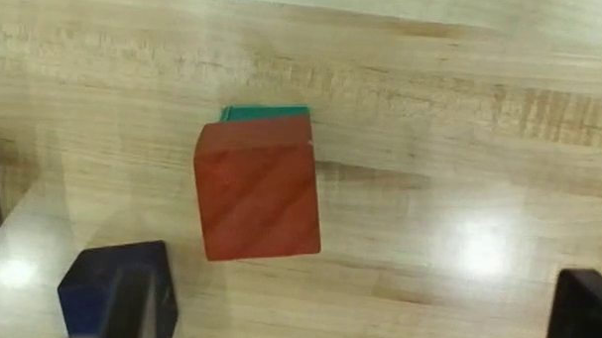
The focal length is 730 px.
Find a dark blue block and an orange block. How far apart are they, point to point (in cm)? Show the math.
Dark blue block: at (85, 285), depth ≈ 37.4 cm
Orange block: at (253, 155), depth ≈ 28.8 cm
Gap across the image ≈ 10.2 cm
Depth gap = 37.4 - 28.8 = 8.6 cm
Straight-line distance = √(gap across the image² + depth gap²) = √(10.2² + 8.6²) = 13.3 cm
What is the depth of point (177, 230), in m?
0.413
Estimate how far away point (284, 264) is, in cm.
41.4
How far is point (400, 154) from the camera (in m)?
0.386
